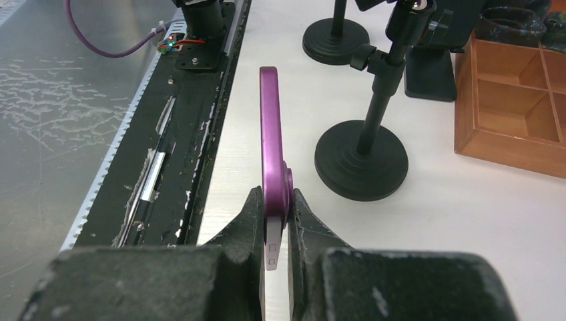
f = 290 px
[request] Which one is deeper in the image, the spot at [527, 41] or the spot at [97, 217]?
[reply] the spot at [527, 41]
[request] Which one is deeper in the image, the spot at [43, 67] or the spot at [73, 215]?
[reply] the spot at [43, 67]
[request] Which one is deeper in the image, the spot at [482, 188] or the spot at [284, 191]?
[reply] the spot at [482, 188]
[request] I want to know how far the spot at [203, 17] is from the camera. In cm, please.
[reply] 46.3 cm
